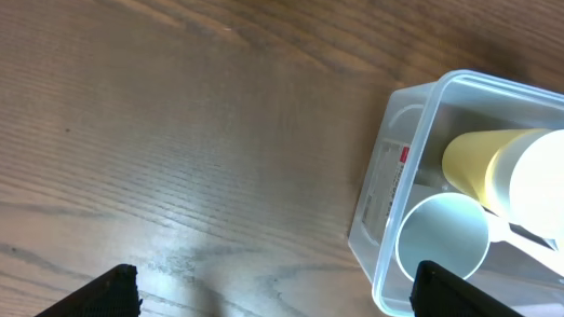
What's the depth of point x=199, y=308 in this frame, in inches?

13.6 inches, roughly.

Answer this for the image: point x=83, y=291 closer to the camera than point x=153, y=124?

Yes

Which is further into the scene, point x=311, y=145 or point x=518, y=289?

Point x=518, y=289, it's more distant.

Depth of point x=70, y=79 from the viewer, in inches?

I'd say 11.6 inches.

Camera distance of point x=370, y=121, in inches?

Around 13.3 inches.

